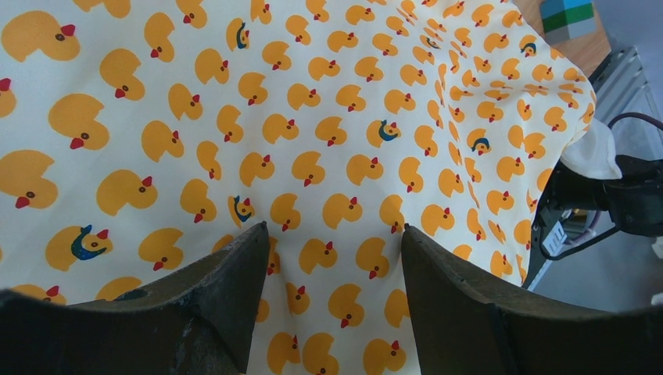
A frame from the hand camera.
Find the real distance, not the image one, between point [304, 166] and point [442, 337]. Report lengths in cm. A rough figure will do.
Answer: 9 cm
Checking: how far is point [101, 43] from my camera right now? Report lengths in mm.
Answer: 126 mm
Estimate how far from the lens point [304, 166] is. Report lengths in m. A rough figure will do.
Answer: 0.15 m
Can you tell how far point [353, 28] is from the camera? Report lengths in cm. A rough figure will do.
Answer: 18 cm
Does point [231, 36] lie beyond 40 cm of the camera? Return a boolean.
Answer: False
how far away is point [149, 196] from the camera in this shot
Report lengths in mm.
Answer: 133 mm
